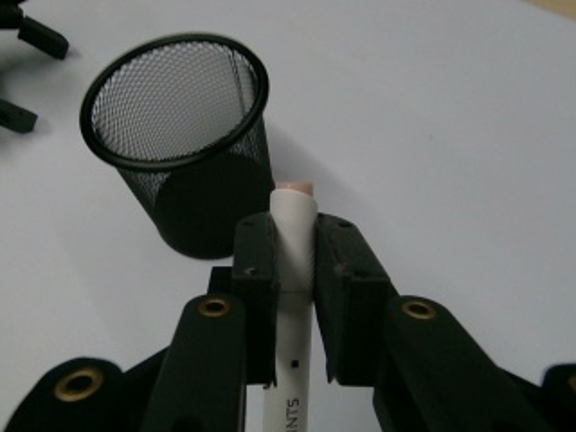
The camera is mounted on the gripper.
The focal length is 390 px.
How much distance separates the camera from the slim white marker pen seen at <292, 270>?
around 9.5 centimetres
